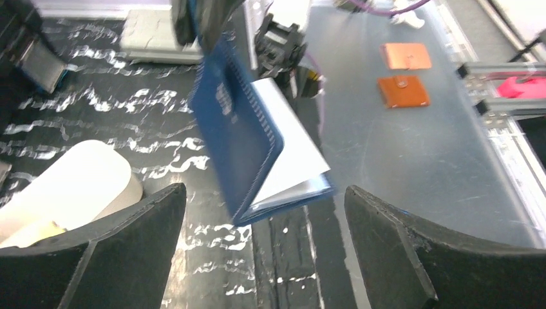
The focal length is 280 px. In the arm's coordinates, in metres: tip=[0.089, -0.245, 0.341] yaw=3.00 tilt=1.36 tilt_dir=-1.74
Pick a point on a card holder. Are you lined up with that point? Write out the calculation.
Card holder: at (240, 138)
Spot straight below the gripper: (263, 190)
Offset right in the picture ≈ -0.015 m
Offset up in the picture ≈ 0.017 m
Picture right, in the arm's axes = (cos(yaw), sin(yaw)) = (cos(3.00), sin(3.00)) = (-0.990, 0.141)
Picture up, in the arm's axes = (-sin(yaw), cos(yaw)) = (-0.141, -0.990)
Move = offset right × picture right + offset up × picture up = -0.015 × (-0.990, 0.141) + 0.017 × (-0.141, -0.990) = (0.012, -0.019) m
Goal = tip + move = (0.089, -0.245) + (0.012, -0.019) = (0.101, -0.264) m
Length of the move = √(0.012² + (-0.019)²) = 0.022 m
Lined up (within 0.02 m)? 0.022 ≥ 0.02, so no
